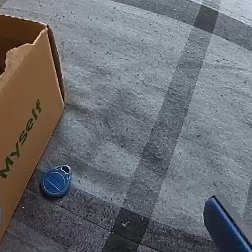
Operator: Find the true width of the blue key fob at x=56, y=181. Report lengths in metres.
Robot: 0.031 metres
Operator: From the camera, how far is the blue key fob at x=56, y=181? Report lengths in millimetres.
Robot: 221 millimetres
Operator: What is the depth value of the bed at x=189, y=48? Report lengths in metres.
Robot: 0.282 metres
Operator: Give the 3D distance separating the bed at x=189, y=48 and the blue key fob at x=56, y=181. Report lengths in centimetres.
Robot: 21.7 centimetres
